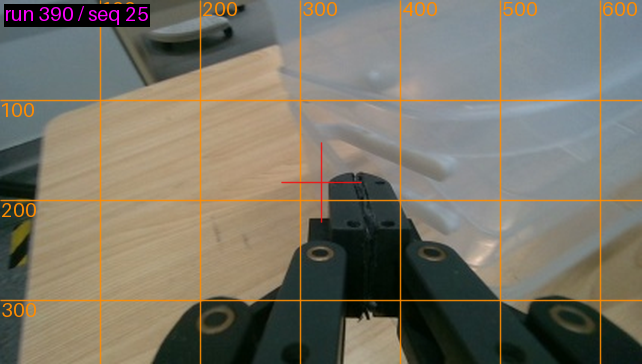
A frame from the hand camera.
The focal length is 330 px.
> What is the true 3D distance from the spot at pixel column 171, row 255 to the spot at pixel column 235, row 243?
Best guess: 5.3 cm.
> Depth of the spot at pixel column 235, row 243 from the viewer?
27.3 cm, roughly.
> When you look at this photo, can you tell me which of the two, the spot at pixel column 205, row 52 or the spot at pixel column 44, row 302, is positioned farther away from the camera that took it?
Probably the spot at pixel column 205, row 52.
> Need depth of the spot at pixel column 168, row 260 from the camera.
It's about 26.8 cm away.
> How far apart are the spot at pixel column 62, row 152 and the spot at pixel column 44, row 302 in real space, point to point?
Roughly 18.7 cm.
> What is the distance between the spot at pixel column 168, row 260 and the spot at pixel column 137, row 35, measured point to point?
Just about 138.5 cm.
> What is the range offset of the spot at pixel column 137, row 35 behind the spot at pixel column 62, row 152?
That's about 95.2 cm.
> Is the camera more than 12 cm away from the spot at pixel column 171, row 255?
Yes
